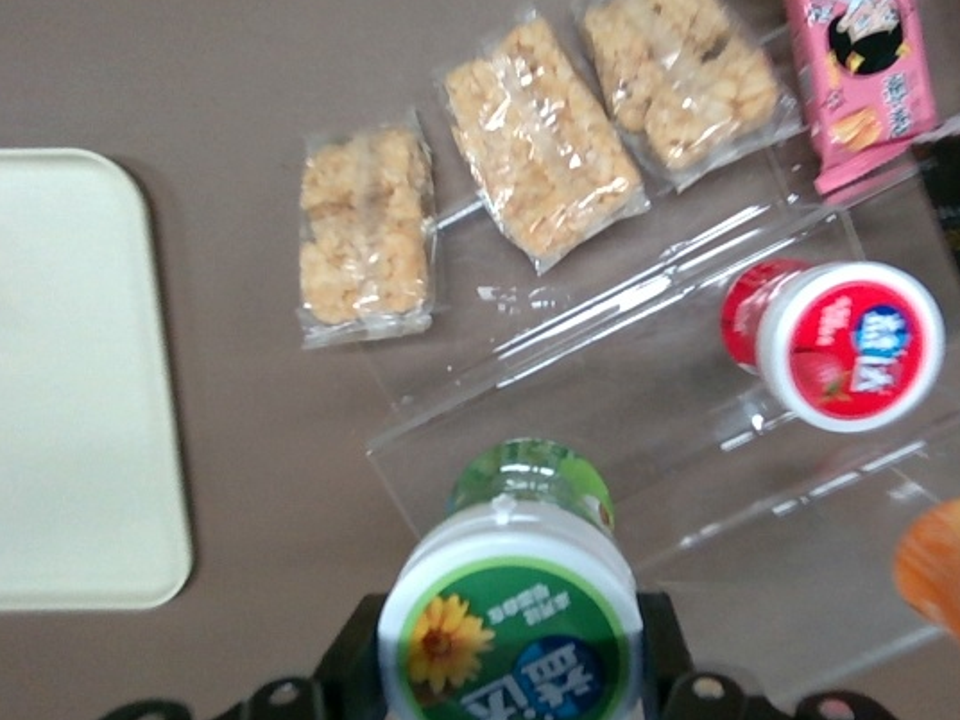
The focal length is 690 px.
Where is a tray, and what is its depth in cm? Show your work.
Position in the image: (65, 382)
Opposite edges: (89, 153), (89, 611)
Size in the image = 611 − 153 = 458 px
Real size ≈ 27.2 cm
Distance from the camera = focal length × real size ÷ size in the image = 690 × 27.2 ÷ 458 = 41.0 cm
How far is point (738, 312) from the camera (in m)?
0.277
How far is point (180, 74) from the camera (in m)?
0.364
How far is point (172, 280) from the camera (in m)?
0.386
